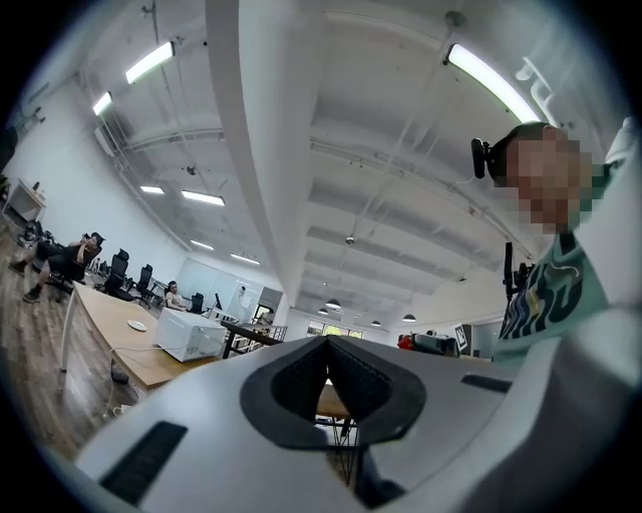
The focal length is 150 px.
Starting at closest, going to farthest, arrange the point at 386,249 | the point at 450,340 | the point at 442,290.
the point at 450,340, the point at 386,249, the point at 442,290

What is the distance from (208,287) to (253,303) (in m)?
2.06

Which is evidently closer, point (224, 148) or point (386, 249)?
point (224, 148)

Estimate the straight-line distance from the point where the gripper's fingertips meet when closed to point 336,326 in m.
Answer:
7.25

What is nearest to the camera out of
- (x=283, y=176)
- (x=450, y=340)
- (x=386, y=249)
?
(x=450, y=340)

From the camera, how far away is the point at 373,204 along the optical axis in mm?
2829

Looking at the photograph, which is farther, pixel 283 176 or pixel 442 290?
pixel 442 290

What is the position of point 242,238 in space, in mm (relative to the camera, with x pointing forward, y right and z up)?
(5733, -3337, 747)

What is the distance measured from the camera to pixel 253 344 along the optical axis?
260.9 centimetres

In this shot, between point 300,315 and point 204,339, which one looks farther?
point 300,315

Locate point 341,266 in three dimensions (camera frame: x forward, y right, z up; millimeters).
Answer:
(5534, 662, -331)

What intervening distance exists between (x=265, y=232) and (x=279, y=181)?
27.06 inches

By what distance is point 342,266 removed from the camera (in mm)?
5558

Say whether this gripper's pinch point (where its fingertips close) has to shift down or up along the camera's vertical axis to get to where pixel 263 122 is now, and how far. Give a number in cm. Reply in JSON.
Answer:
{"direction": "up", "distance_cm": 104.1}

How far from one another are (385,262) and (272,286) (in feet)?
14.43

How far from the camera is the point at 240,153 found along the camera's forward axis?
2.991ft

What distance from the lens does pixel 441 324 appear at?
4648 mm

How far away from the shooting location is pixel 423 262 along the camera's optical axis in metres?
4.25

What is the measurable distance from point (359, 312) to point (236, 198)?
22.430ft

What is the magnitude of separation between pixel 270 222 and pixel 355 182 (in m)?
1.73

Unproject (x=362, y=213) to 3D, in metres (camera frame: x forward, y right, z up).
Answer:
(2.921, 0.784, 0.872)

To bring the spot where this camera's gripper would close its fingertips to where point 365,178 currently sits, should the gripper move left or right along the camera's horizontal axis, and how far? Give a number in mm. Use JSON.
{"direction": "right", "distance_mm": 720}

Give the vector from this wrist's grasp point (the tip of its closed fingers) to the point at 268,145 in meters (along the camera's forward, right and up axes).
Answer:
(0.934, -0.466, 0.980)

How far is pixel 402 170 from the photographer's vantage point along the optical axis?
6.286 feet

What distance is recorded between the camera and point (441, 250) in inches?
137.33

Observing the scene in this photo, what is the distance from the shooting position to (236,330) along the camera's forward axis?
1297 millimetres

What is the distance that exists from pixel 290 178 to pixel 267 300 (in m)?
5.33
